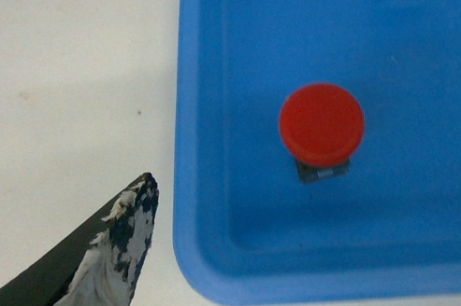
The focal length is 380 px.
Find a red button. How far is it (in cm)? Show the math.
Location: (321, 123)
Endpoints: (282, 140), (364, 120)
Size in pixels = √((364 − 282)² + (140 − 120)²) = 84 px
Actual size ≈ 3.7 cm
Distance from the camera = focal length × actual size / size in pixels = 380 × 3.7 / 84 = 16.7 cm
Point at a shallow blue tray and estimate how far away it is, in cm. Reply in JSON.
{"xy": [200, 53], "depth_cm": 23.8}
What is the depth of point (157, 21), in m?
0.282
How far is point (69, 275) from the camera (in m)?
0.066
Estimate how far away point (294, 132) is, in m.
0.167
